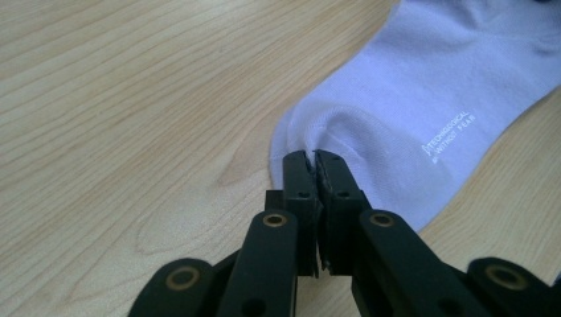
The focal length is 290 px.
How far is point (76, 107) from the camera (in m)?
0.135
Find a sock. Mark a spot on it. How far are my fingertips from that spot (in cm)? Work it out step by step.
Where the fingertips would meet: pixel (306, 175), depth ~ 11.2 cm
Sock: pixel (412, 110), depth ~ 14.3 cm
Forward = object depth - fingertip depth = 14.3 - 11.2 = 3.1 cm
Right of the fingertips ~ 5.6 cm
Down from the fingertips ~ -3.1 cm
Distance = sqrt(forward**2 + right**2 + down**2) = sqrt(3.1**2 + 5.6**2 + (-3.1)**2) = 7.1 cm
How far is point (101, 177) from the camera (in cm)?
12.4
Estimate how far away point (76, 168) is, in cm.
12.4
